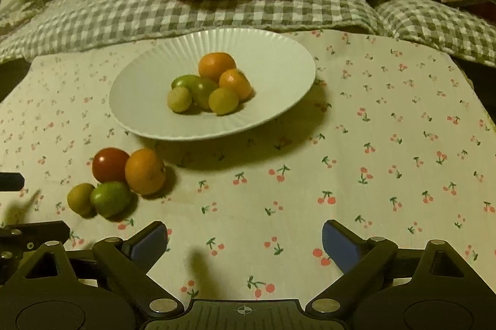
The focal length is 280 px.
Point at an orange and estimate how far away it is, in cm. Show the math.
Pixel: (233, 79)
Edge pixels: (222, 73), (251, 93)
Apparent size = sqrt((251 - 222)^2 + (93 - 73)^2) = 35 px
Physical size: about 3.5 cm
Depth = focal length * physical size / apparent size = 280 * 3.5 / 35 = 28.0 cm
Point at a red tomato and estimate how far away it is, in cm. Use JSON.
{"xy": [107, 163], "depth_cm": 20.7}
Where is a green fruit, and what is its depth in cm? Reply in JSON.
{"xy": [111, 197], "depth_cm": 19.3}
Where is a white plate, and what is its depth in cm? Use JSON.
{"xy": [279, 68], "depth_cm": 28.4}
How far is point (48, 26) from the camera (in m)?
0.461
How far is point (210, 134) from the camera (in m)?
0.195
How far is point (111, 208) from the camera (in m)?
0.192
